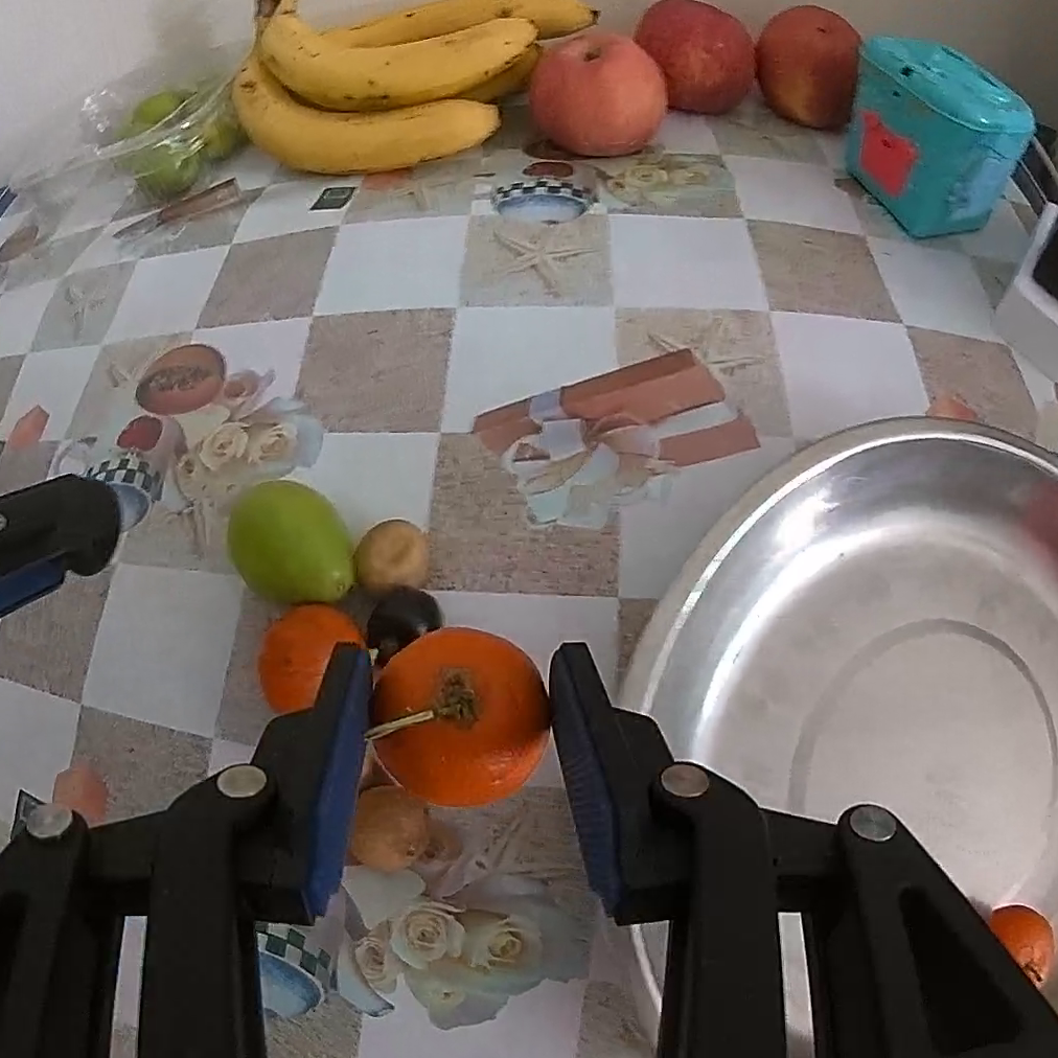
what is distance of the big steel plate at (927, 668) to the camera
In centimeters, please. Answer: The depth is 16 cm.
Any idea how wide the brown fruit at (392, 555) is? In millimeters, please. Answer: 25 mm, roughly.
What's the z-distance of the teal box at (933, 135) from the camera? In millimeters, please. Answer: Its depth is about 194 mm.
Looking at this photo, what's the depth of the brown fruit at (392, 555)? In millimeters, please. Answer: Roughly 198 mm from the viewpoint.
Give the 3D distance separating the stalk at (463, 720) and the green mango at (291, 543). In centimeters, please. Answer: approx 10 cm
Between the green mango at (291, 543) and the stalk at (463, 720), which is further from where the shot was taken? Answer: The green mango, by depth.
